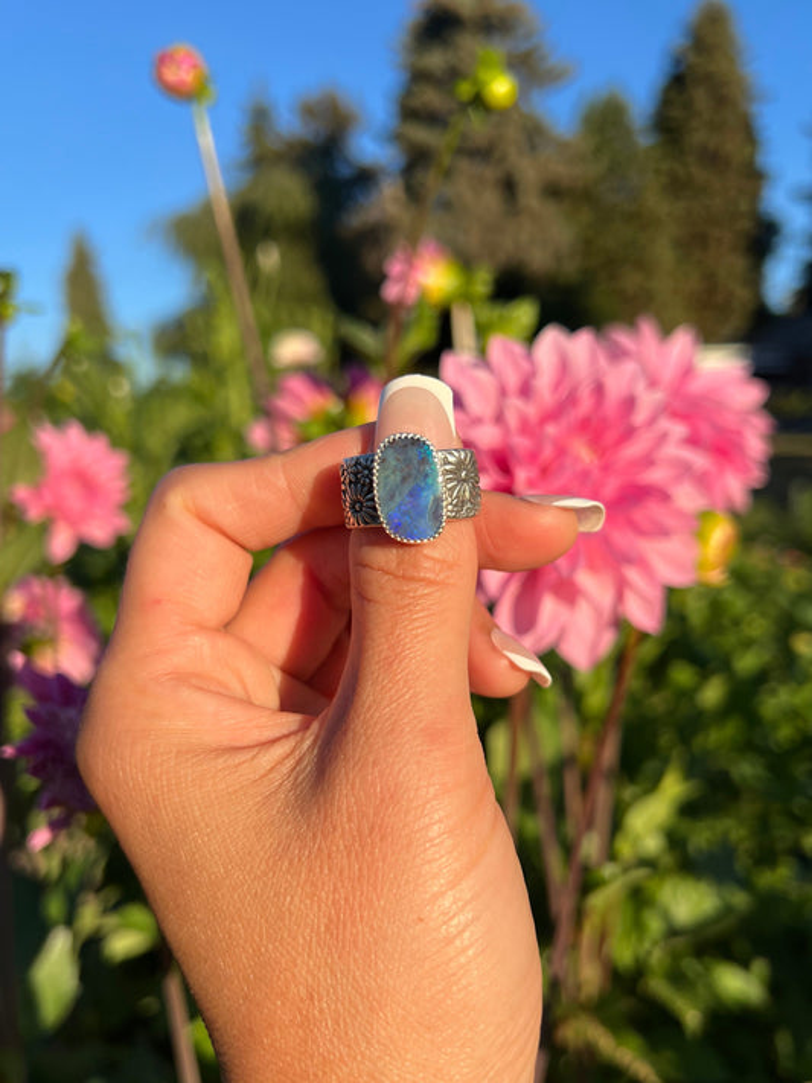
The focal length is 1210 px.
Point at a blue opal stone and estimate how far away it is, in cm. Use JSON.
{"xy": [409, 488], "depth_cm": 20.0}
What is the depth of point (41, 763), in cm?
25.8
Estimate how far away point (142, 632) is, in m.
0.221
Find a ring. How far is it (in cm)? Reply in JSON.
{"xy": [410, 488], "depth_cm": 20.0}
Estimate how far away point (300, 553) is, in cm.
26.0
